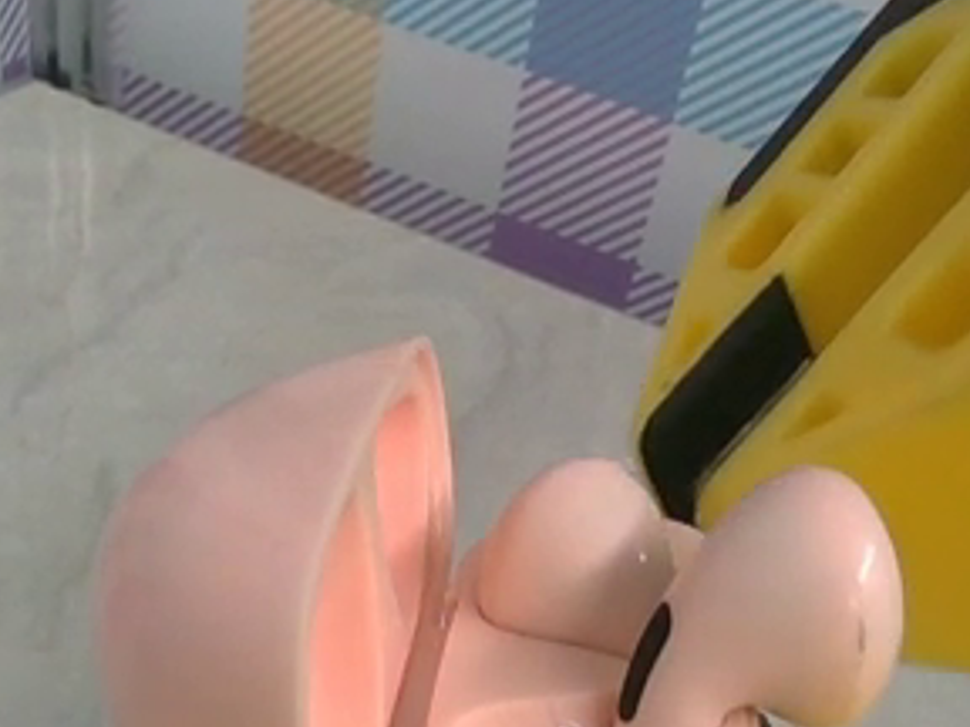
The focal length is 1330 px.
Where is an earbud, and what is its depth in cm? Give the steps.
Position in the image: (776, 624)
Endpoints: (624, 685), (893, 563)
Size in pixels = sqrt((893 - 624)^2 + (685 - 563)^2) = 295 px
Real size: about 1.8 cm
Distance from the camera = focal length * real size / size in pixels = 1330 * 1.8 / 295 = 8.1 cm
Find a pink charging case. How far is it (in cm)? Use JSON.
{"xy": [318, 708], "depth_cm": 6.7}
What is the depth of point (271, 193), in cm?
70.9
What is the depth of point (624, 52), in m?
0.699
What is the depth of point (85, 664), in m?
0.434
